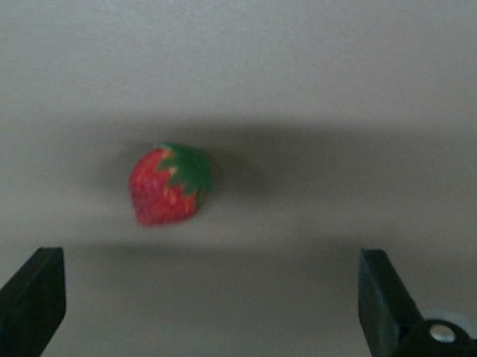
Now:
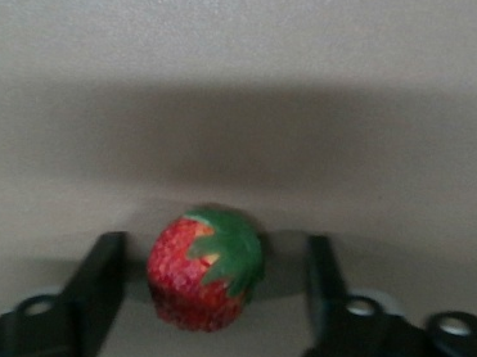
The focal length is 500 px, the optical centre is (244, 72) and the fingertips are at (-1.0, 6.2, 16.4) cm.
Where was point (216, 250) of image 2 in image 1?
[175, 166]
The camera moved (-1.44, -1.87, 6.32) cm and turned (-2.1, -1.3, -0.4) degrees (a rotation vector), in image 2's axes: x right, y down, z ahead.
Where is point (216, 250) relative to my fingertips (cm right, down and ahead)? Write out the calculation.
In image 1: (175, 166)
Lens distortion: small
Without the rotation = (175, 166) rotated by (2.1, 1.3, 0.4) degrees = (186, 146)
Parallax in y = 146 - 250 = -104 px
Pixels from centre = 146 - 72 = 74 px
Depth = (focal length * move down - pixels from centre * move ahead) / parallax = (500 * (-1.87) - 74 * 6.32) / (-104) = (-935 - 467.68) / (-104) = -1402.68 / (-104) = 13.5 cm
Right of the camera = (x - centre x) * depth / focal length = (216 - 244) * 13.5 / 500 = -0.8 cm
Down from the camera = (y - centre y) * depth / focal length = (250 - 72) * 13.5 / 500 = 4.8 cm
From the fingertips = (right, down, depth) - fingertips = (-0.8, 4.8, 13.5) - (-1.0, 6.2, 16.4) = (0.2, -1.4, -2.9) cm
Would the fingertips close on that exact spot? maybe
